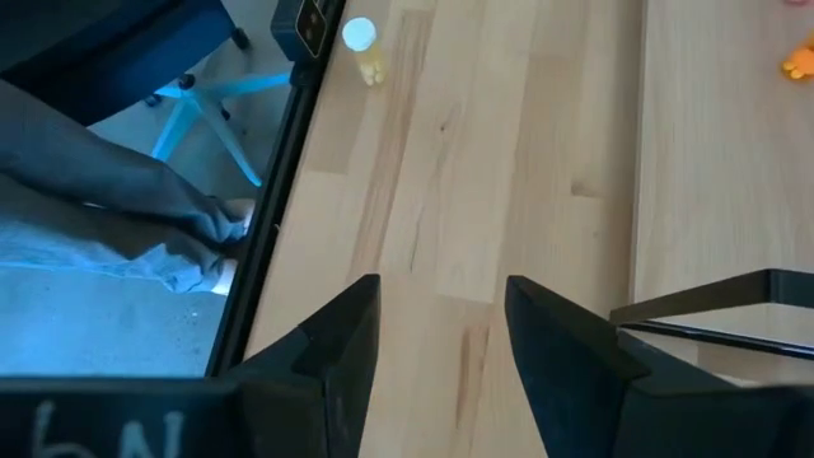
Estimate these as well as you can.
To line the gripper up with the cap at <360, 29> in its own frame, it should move 4.9cm to the left and 9.0cm up.
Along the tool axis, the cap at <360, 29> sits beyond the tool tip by 27.1cm.
